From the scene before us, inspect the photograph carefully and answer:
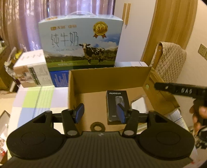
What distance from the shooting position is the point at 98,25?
0.262 meters

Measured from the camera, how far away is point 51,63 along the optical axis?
32.5 centimetres

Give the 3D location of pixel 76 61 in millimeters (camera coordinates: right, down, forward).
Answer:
(-90, -75, 343)

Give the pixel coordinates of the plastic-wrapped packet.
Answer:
[139,105]

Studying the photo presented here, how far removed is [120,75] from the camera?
370 millimetres

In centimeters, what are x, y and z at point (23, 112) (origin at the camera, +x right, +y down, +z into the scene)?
(-32.3, 12.8, 29.6)

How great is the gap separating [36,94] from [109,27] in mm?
409

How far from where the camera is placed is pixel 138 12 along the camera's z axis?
1.793 feet

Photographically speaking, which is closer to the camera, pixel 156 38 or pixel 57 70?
pixel 57 70

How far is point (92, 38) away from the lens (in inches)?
11.45

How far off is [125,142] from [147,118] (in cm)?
4.8

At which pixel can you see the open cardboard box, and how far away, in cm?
[108,78], 36.9 cm

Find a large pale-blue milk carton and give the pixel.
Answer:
(80,42)

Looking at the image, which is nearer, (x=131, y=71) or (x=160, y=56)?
(x=131, y=71)

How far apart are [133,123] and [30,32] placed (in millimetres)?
1549

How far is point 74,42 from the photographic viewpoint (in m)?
0.289

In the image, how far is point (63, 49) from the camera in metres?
0.298

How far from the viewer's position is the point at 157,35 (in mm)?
500

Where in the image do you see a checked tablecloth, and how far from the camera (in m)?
(38,98), 0.358 m

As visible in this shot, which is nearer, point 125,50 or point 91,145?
point 91,145

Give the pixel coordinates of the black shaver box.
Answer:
[117, 103]

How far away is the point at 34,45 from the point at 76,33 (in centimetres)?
131.7
